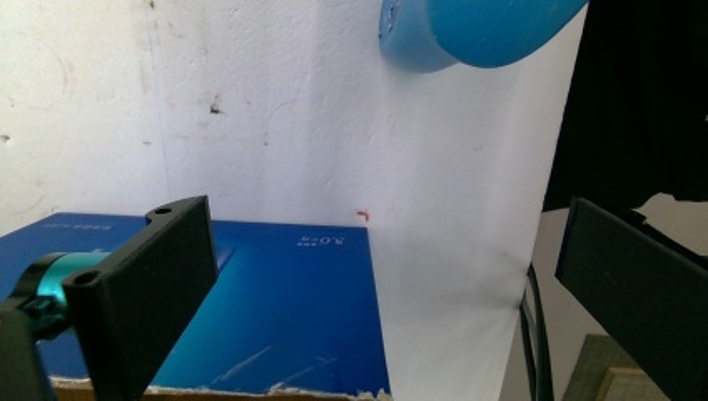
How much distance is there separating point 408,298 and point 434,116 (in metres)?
0.156

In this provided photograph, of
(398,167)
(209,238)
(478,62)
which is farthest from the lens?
(398,167)

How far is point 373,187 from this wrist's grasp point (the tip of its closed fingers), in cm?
17.1

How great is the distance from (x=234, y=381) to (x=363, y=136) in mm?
184

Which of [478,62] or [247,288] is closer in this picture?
[478,62]

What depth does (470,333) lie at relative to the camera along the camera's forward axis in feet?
1.086

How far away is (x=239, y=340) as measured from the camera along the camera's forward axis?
0.161 metres

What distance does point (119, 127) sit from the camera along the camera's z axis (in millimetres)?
264

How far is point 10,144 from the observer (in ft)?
0.871

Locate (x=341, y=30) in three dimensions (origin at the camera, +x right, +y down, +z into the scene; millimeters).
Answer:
(-9, -116, 247)

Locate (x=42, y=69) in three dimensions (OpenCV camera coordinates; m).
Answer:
(-0.216, -0.091, 0.249)

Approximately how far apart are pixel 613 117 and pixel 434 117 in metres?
0.190

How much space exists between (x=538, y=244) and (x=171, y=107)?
40.50 inches

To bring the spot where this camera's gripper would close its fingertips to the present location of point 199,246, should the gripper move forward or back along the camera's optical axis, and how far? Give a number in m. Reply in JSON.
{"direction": "back", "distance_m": 0.024}

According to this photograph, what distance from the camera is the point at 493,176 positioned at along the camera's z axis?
28.3 centimetres

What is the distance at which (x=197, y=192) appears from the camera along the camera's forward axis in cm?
28.1

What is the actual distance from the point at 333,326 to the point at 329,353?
0.018 meters

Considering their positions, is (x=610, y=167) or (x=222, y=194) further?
(x=610, y=167)

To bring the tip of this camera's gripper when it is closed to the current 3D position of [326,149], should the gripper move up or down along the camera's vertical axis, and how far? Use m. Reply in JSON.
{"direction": "up", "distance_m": 0.046}

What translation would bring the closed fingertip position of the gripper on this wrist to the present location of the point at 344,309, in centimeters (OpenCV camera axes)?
(-1.5, 4.9, 7.4)

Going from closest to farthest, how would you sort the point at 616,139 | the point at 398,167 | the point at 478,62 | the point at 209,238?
the point at 209,238
the point at 478,62
the point at 398,167
the point at 616,139

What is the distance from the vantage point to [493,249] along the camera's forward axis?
0.304 meters

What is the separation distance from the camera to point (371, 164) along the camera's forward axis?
0.911ft

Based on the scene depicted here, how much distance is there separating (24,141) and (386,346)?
333 mm

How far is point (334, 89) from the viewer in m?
0.259

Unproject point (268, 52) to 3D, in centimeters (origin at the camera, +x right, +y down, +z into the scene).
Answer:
(-6.0, -10.2, 25.0)

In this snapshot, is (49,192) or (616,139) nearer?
(49,192)
